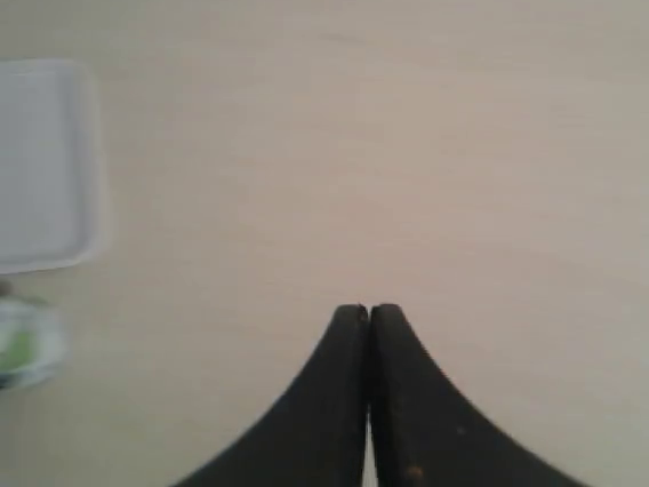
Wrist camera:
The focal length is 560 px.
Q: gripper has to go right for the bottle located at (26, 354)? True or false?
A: false
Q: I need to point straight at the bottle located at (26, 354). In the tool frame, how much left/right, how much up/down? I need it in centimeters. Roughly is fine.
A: In the gripper's own frame, pointing the fingers straight at the bottle located at (26, 354) calls for a shift of 23 centimeters to the left and 17 centimeters down.
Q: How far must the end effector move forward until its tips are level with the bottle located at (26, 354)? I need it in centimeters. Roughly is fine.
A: The fingertips would draw even with the bottle located at (26, 354) after a forward move of 23 centimeters.
